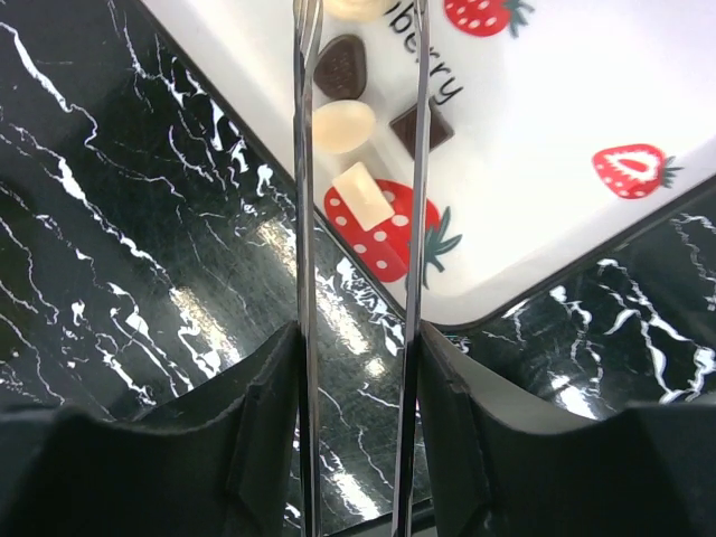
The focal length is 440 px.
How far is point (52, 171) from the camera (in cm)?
29.0
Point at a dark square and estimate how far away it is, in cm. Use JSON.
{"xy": [440, 129], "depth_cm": 24.5}
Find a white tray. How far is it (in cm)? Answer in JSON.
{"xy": [582, 67], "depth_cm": 22.8}
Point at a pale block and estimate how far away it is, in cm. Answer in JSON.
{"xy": [364, 192], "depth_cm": 25.2}
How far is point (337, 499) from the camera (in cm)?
37.8
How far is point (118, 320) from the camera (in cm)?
33.1
